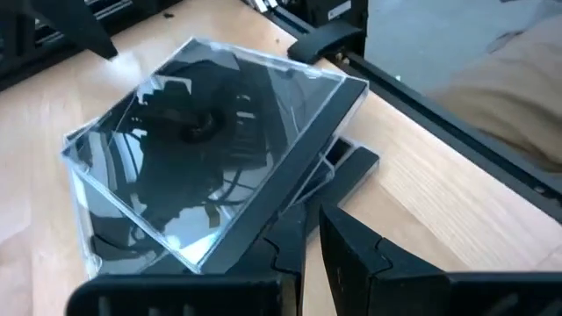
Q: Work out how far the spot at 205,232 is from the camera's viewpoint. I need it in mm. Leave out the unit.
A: 130
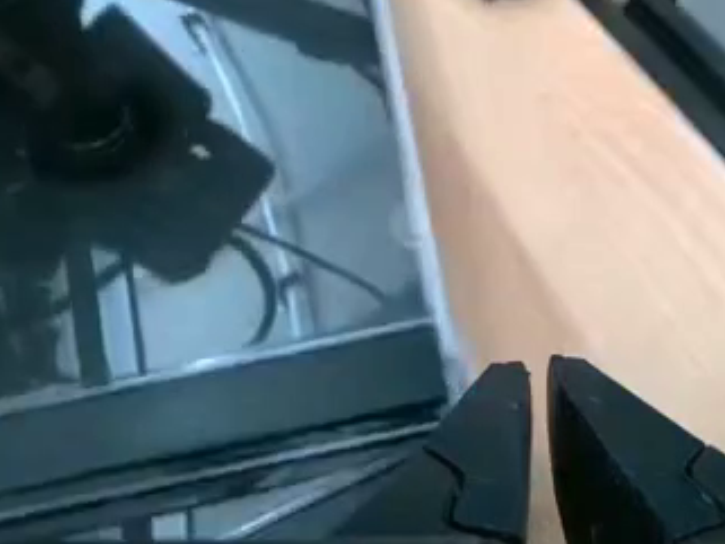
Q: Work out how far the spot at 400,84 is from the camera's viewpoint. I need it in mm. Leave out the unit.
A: 157
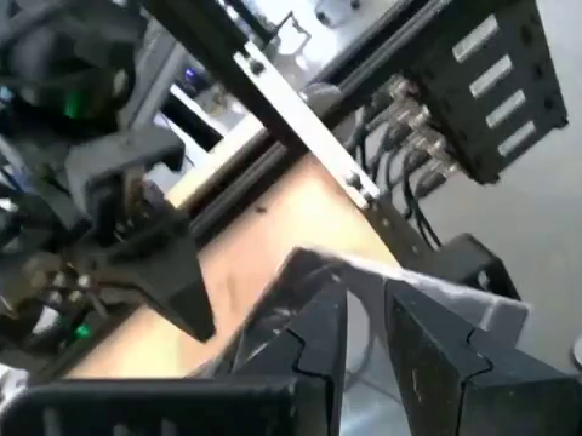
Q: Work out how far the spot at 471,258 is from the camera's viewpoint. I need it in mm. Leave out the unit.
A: 193
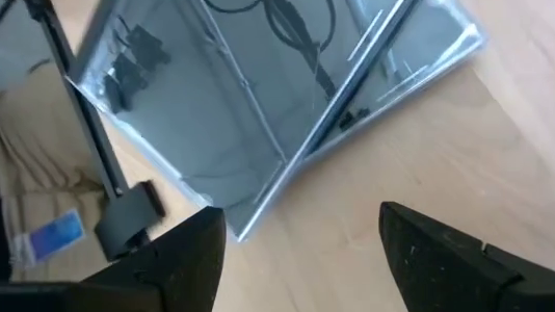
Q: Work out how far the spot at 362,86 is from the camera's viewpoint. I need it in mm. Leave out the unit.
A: 148
